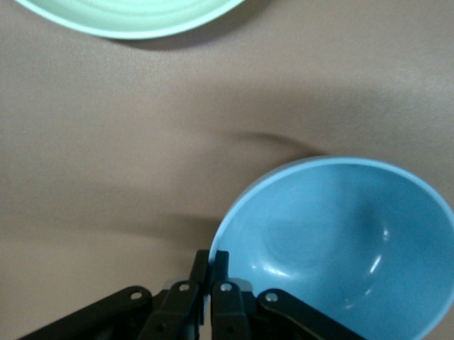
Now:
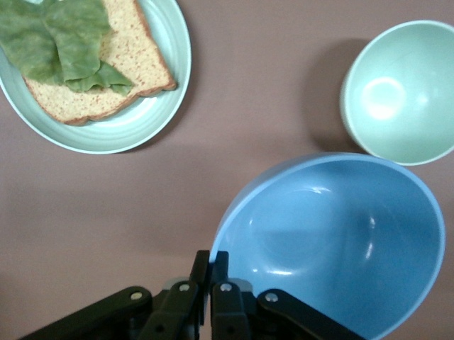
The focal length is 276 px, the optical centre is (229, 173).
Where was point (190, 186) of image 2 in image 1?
[279, 129]
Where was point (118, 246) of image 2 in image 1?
[140, 219]
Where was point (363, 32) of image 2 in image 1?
out of view
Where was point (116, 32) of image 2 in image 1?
out of view
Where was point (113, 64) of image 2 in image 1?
out of view
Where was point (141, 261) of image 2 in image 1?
[176, 247]
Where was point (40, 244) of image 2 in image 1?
[9, 202]
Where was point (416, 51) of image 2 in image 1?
out of view
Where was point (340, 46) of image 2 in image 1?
out of view
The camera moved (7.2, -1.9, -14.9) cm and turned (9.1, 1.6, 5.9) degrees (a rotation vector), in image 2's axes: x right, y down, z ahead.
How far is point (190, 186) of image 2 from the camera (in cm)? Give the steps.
Same point in image 1: (279, 129)
Lens distortion: small
With the camera's turn undone = (279, 129) rotated by (-9.1, -1.6, -5.9) degrees = (268, 169)
Disparity in x = 268 - 190 = 78 px
Pixels from centre = 268 - 229 = 39 px
Depth = (focal length · move right - pixels from centre · move ahead) / disparity = (276 · 7.2 - 39 · (-14.9)) / 78 = (1987.2 - (-581.1)) / 78 = 2568.3 / 78 = 32.9 cm
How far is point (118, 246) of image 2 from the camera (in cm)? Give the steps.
Same point in image 1: (140, 219)
Lens distortion: small
With the camera's turn undone = (140, 219) rotated by (-9.1, -1.6, -5.9) degrees = (135, 276)
Disparity in y = 276 - 246 = 30 px
Pixels from centre = 276 - 173 = 103 px
Depth = (focal length · move down - pixels from centre · move ahead) / disparity = (276 · (-1.9) - 103 · (-14.9)) / 30 = (-524.4 - (-1534.7)) / 30 = 1010.3 / 30 = 33.7 cm
